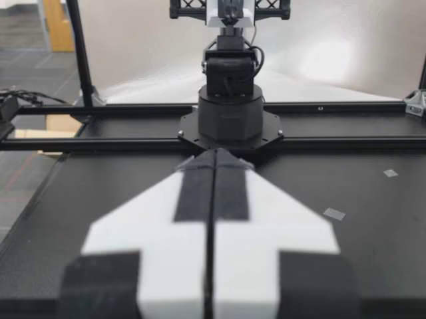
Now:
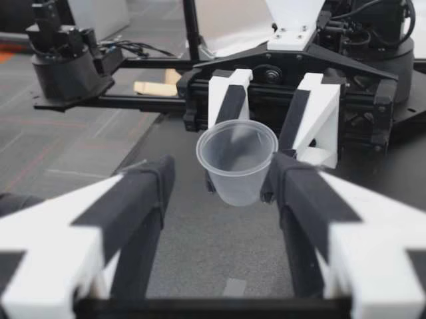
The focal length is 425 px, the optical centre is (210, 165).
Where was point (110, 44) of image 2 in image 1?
[7, 94]
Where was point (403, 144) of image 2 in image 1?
[262, 164]
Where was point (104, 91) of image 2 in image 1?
[6, 135]
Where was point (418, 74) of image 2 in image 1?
[268, 113]
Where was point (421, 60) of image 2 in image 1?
[270, 103]
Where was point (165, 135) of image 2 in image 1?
[72, 170]
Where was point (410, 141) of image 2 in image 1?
[267, 162]
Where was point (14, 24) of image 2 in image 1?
out of view
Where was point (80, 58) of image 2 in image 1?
out of view
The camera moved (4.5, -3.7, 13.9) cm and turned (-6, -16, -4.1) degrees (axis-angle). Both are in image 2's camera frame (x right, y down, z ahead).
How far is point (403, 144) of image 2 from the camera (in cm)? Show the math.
In image 1: (262, 164)
Lens distortion: small
With the camera's turn undone = (262, 164) rotated by (6, 16, 4.1) degrees = (392, 126)
Disparity in y = 126 - 144 = -18 px
Pixels from centre = 126 - 165 = -39 px
Depth = (focal length · move down - pixels from centre · move ahead) / disparity = (425 · (-3.7) - (-39) · 13.9) / (-18) = (-1572.5 - (-542.1)) / (-18) = -1030.4 / (-18) = 57.2 cm
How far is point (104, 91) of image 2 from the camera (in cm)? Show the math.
In image 1: (6, 135)
Lens distortion: small
With the camera's turn undone = (6, 135) rotated by (6, 16, 4.1) degrees = (140, 85)
Disparity in x = 140 - 104 = 36 px
Pixels from centre = 140 - 210 = -70 px
Depth = (focal length · move right - pixels from centre · move ahead) / disparity = (425 · 4.5 - (-70) · 13.9) / 36 = (1912.5 - (-973)) / 36 = 2885.5 / 36 = 80.2 cm
